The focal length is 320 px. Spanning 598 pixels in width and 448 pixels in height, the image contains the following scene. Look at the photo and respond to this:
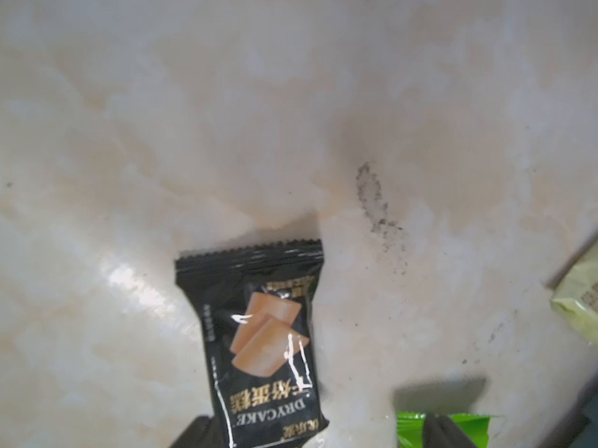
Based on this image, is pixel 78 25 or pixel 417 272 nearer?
pixel 78 25

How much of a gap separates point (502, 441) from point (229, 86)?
0.224 m

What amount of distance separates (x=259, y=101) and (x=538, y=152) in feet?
0.393

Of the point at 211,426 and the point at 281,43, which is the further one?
the point at 281,43

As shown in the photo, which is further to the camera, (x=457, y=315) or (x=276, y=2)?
(x=457, y=315)

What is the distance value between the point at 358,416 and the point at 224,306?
90 mm

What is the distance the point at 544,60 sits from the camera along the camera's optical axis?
0.127m

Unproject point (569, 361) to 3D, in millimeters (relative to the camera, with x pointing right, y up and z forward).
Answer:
(151, -72, 170)

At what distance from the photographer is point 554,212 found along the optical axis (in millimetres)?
145

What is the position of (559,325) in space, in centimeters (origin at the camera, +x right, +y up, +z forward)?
(13.7, -5.0, 16.1)

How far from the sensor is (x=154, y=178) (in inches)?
4.49

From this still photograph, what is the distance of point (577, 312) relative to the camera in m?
0.150

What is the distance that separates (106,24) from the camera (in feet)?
0.336

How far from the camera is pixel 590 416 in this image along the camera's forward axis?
171 millimetres

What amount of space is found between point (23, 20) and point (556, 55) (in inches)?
7.29

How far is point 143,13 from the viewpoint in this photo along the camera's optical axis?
10.3 cm

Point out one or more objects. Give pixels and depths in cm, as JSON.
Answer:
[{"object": "black cookie packet", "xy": [264, 352], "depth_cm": 12.4}]

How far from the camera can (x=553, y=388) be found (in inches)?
6.82
